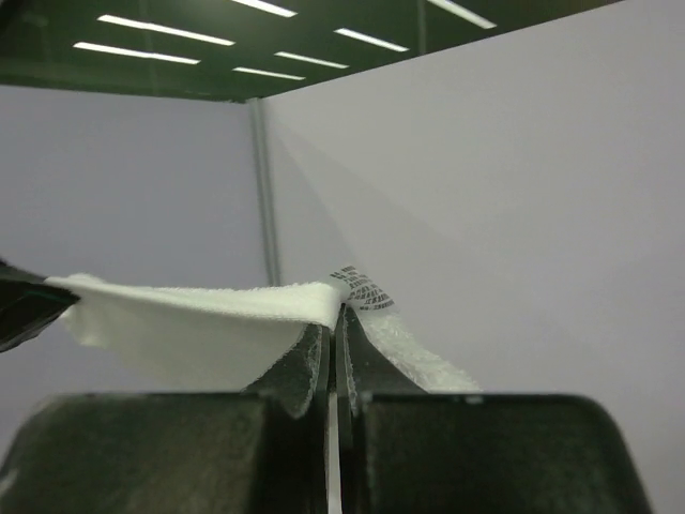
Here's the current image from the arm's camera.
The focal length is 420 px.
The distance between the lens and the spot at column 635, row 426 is 23.5 in.
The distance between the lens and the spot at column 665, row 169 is 20.7 in.
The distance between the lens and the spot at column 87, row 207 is 32.2 in.
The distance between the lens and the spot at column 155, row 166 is 35.4 in.
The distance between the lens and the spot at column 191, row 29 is 107.8 in.
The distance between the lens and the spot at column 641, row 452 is 23.5 in.
